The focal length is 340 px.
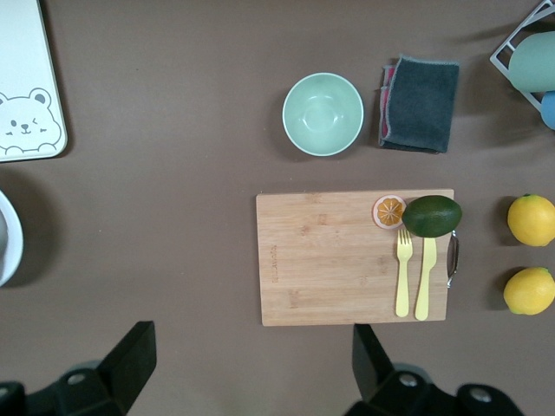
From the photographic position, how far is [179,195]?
0.577 m

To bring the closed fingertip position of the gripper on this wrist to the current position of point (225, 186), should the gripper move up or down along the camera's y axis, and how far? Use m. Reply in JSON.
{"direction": "up", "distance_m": 0.098}

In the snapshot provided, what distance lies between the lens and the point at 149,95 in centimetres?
54.9

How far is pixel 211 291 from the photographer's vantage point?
23.88 inches

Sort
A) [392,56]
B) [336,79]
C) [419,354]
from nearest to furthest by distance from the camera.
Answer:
[336,79]
[392,56]
[419,354]

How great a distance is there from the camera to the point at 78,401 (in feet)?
0.309

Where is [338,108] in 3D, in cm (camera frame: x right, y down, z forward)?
(9.3, -15.9, 52.8)

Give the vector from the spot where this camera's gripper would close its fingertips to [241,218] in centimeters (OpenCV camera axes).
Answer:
(-5.5, -4.3, 41.9)

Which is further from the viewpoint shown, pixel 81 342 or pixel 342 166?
pixel 81 342

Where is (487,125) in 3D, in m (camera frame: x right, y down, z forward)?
(0.343, -0.139, 0.548)

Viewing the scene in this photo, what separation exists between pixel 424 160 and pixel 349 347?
14.24 inches

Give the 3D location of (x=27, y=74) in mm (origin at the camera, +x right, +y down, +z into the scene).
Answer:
(-410, -220, 540)

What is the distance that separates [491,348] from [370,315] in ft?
0.796

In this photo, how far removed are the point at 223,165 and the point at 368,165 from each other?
9.64 inches

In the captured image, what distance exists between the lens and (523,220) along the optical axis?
0.533 m

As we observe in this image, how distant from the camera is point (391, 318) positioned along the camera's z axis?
59.9 cm

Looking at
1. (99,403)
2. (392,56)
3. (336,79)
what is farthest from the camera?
(392,56)

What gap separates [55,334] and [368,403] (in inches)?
28.27

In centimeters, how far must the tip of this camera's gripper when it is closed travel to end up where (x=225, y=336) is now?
49.9

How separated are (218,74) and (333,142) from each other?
0.215 metres

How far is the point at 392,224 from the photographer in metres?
0.561

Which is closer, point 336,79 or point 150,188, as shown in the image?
point 336,79

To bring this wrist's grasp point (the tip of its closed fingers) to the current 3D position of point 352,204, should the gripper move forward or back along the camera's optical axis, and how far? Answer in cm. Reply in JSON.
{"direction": "forward", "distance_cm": 39.7}

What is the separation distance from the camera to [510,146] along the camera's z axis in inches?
21.80

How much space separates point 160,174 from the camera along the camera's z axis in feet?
1.874

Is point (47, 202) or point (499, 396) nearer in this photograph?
point (499, 396)

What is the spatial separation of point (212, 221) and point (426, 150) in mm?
382
